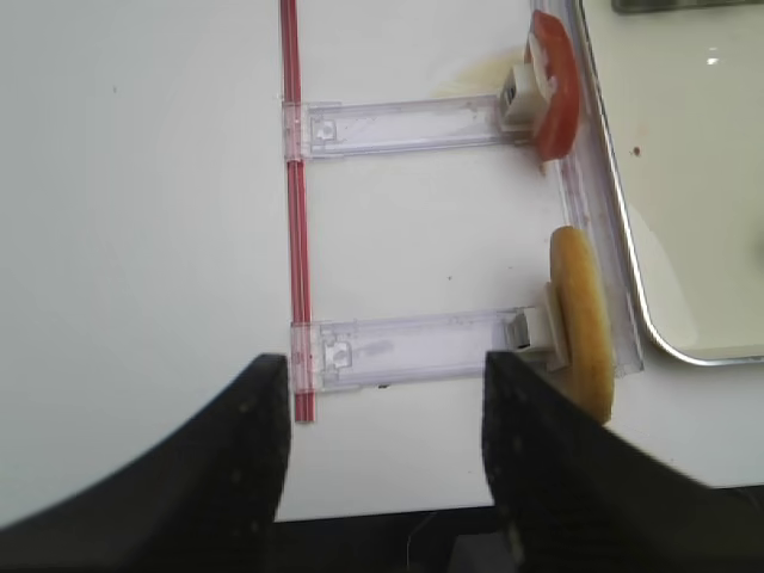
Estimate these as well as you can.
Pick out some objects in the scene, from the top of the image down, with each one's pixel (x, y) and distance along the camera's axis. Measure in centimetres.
clear plastic rail: [310, 130]; 36.8 cm
red strip: [555, 136]; 31.8 cm
metal tray: [696, 289]; 33.7 cm
clear plastic rail: [350, 355]; 32.9 cm
red strip: [305, 404]; 32.1 cm

